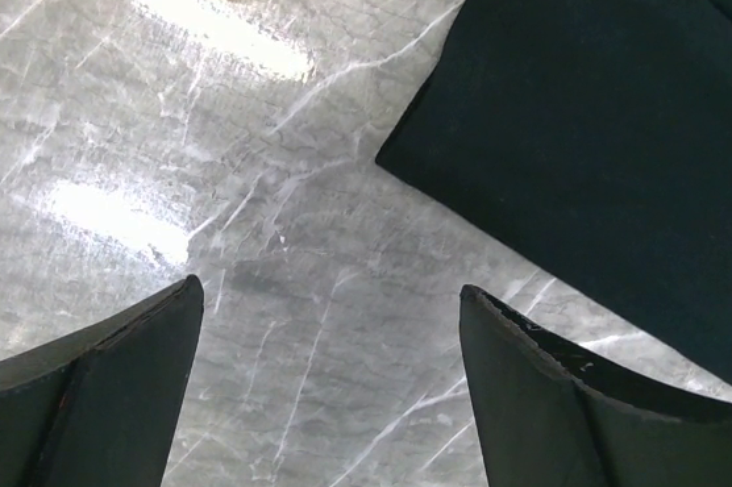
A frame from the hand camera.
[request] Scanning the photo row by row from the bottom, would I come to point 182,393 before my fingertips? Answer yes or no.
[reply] Yes.
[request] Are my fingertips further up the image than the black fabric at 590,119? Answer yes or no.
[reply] No.
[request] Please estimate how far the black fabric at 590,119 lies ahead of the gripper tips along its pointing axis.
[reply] 100mm ahead.
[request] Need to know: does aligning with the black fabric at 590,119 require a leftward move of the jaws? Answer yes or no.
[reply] no
